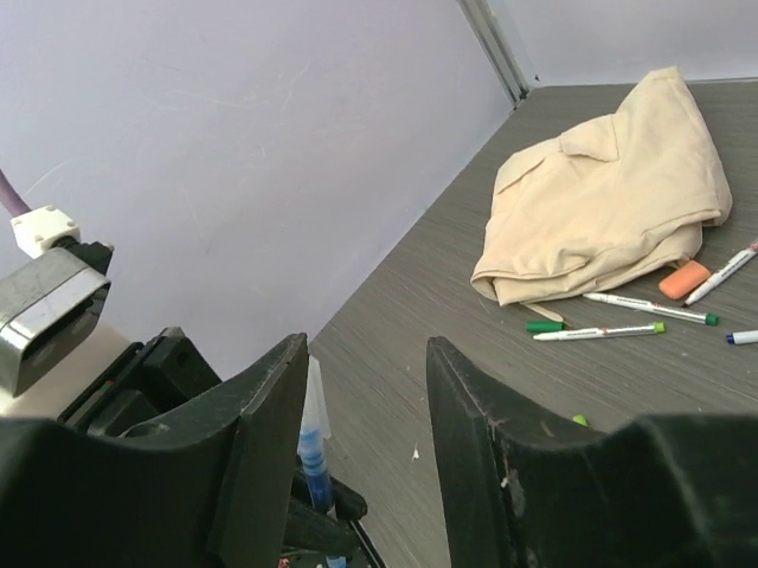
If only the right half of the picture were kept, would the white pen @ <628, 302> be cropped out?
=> no
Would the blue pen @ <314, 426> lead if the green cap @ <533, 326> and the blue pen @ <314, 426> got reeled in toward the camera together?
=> yes
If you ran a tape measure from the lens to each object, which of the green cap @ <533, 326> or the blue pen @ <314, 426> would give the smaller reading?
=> the blue pen
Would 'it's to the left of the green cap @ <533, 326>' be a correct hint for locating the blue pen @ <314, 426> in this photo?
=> yes
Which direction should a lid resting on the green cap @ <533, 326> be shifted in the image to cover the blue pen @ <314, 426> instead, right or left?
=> left
